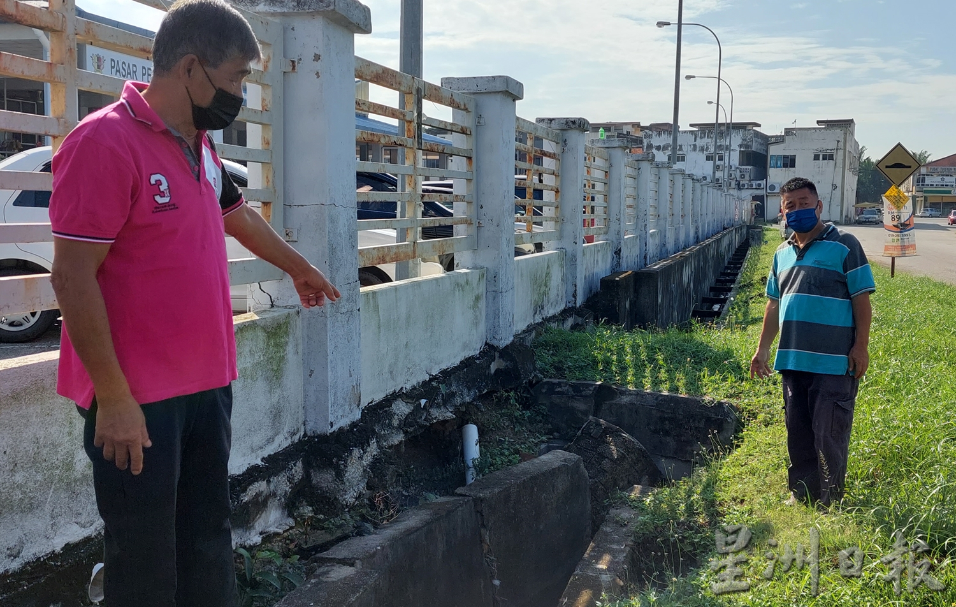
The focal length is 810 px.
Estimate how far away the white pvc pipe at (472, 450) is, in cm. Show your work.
Edges: (468, 423), (473, 481)
Real size ≈ 36.2 cm
Size in pixels = √((473 - 468)² + (481 - 423)²) = 58 px
Distance = focal length × real size / size in pixels = 810 × 36.2 / 58 = 505.6 cm
